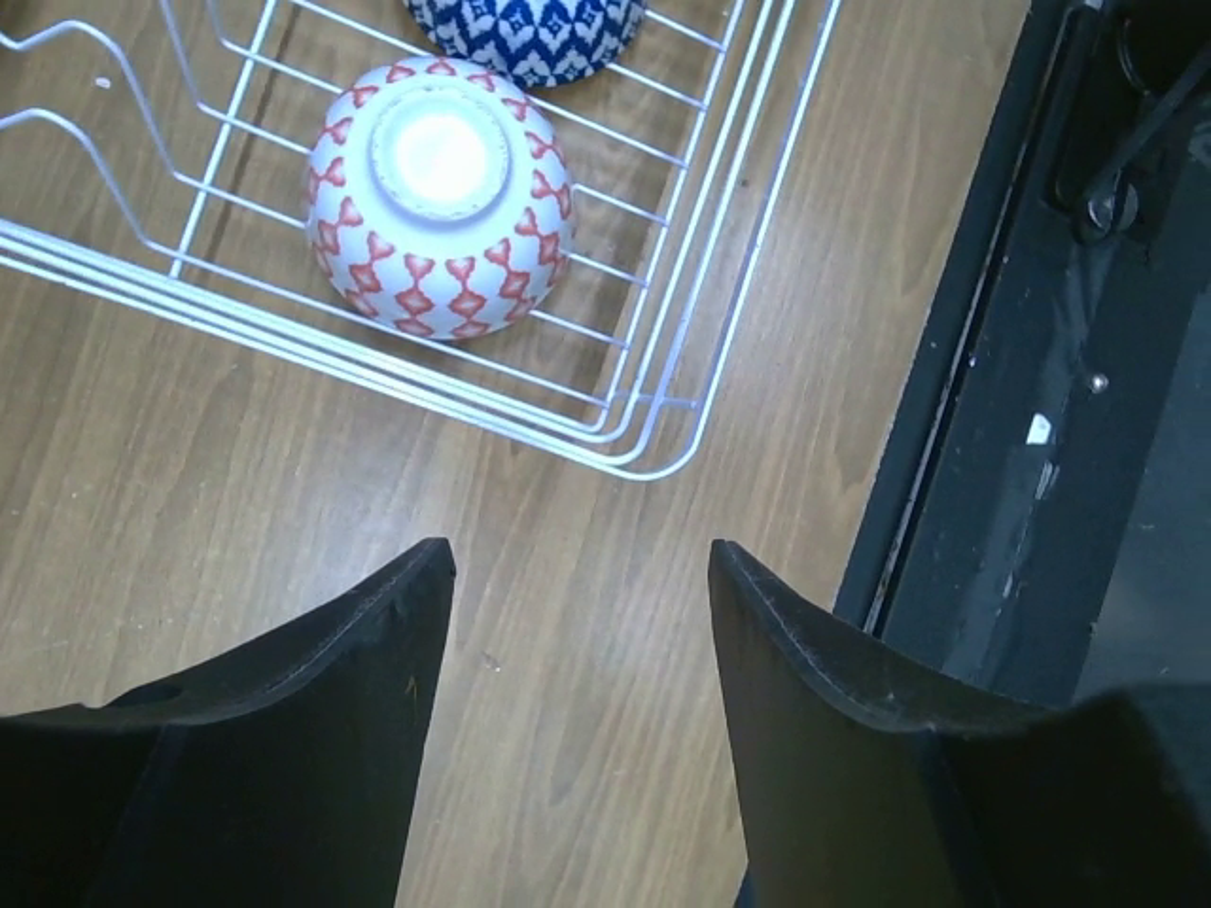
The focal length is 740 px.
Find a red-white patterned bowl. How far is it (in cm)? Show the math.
Location: (439, 188)
Edges: (439, 59), (439, 339)
Size in pixels = 339 - 59 = 280 px
Physical size: about 10.7 cm
Distance from the camera = focal length * physical size / size in pixels = 740 * 10.7 / 280 = 28.3 cm
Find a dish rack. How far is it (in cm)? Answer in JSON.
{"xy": [195, 112], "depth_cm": 32.9}
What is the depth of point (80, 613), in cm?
33.1
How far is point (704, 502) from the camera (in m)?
0.377
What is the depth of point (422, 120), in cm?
26.8
